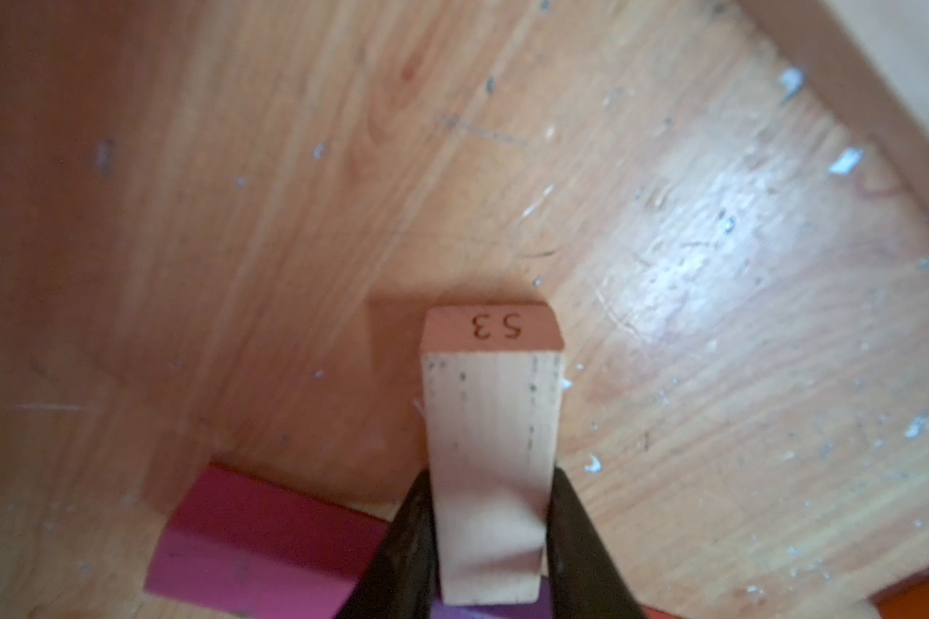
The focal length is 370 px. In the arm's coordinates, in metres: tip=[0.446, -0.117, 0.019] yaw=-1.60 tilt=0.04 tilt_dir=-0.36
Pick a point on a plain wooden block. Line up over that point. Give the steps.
Plain wooden block: pixel (493, 362)
Where the gripper would land: (491, 487)
Offset right in the picture ≈ 0.000 m
Offset up in the picture ≈ 0.046 m
Picture right, in the arm's axes = (cos(yaw), sin(yaw)) = (cos(-1.60), sin(-1.60)) = (-0.029, -1.000)
Picture up, in the arm's axes = (-sin(yaw), cos(yaw)) = (1.000, -0.029)
Move = offset right × picture right + offset up × picture up = 0.000 × (-0.029, -1.000) + 0.046 × (1.000, -0.029) = (0.046, -0.001) m
Goal = tip + move = (0.446, -0.117) + (0.046, -0.001) = (0.492, -0.118) m
Distance to move = √(0.046² + (-0.001)²) = 0.046 m
Lined up already (within 0.02 m)? 0.046 ≥ 0.02, so no
